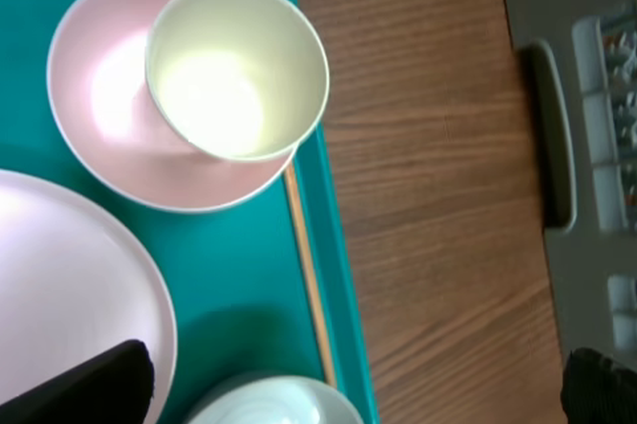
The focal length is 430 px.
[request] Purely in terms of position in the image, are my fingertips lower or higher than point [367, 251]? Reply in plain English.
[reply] In the image, the fingertips appear lower than point [367, 251].
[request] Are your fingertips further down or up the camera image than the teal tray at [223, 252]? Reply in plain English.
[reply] In the camera image, the fingertips appear further down.
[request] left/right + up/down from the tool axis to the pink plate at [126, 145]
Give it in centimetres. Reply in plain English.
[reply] In the plane perpendicular to the gripper's axis, the tool must move to align with the pink plate at [126, 145] by 12.4 cm left and 0.4 cm up.
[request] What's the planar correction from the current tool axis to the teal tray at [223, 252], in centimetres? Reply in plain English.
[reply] Aligning the claw with the teal tray at [223, 252] in the gripper's frame takes 8.4 cm left and 6.7 cm down.
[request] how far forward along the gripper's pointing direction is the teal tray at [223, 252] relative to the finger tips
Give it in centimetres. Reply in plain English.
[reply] The fingertips would draw level with the teal tray at [223, 252] after a forward move of 15.8 cm.
